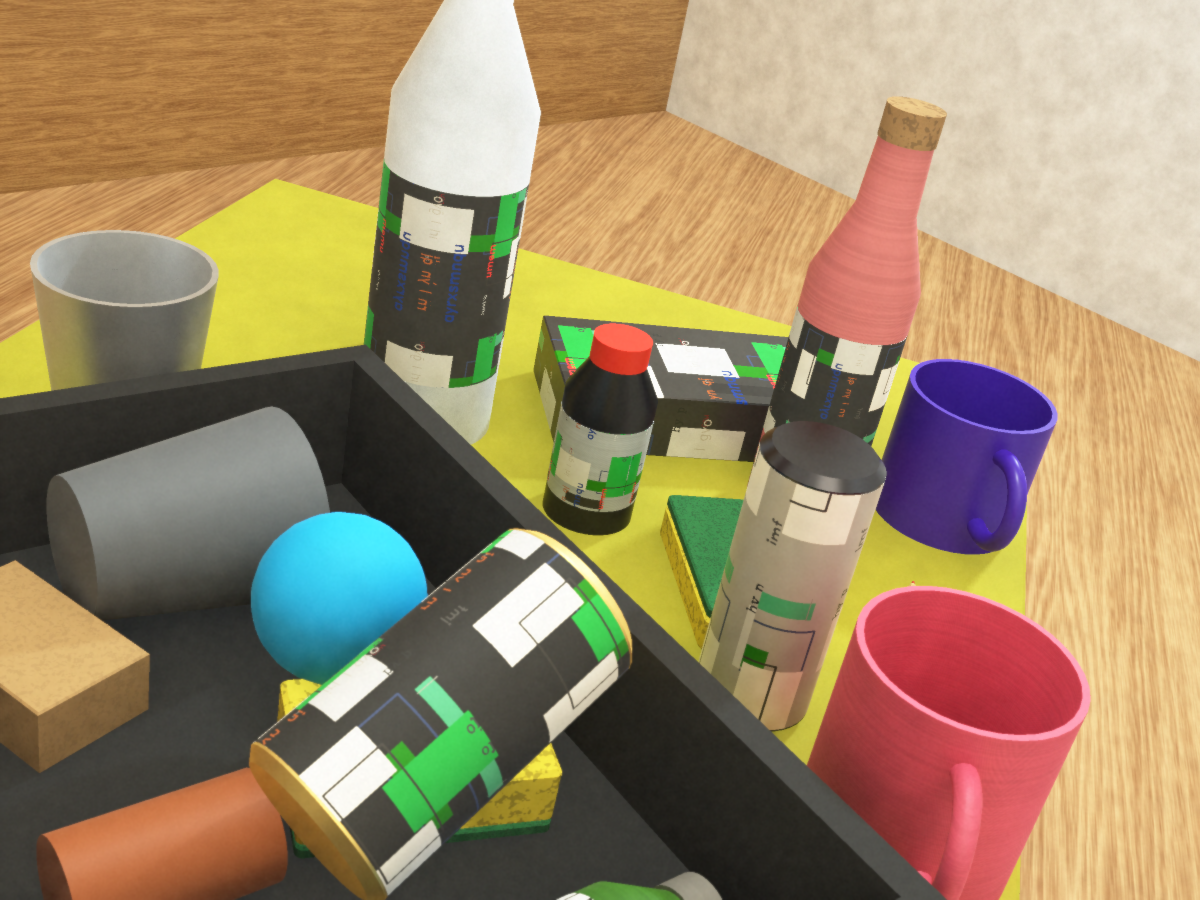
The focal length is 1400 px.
The mug seen at column 941, row 756 appears at a camera distance of 498 mm.
The distance between the lens and the can seen at column 791, row 566 is 570 mm.
Straight-line distance, the mug seen at column 941, row 756 to pixel column 4, row 437: 405 mm.
Relative to pixel column 362, row 676, the bottle seen at column 602, row 434 is further back by 247 mm.
Along the camera's viewing axis, the cup seen at column 182, row 516 is 559 mm out.
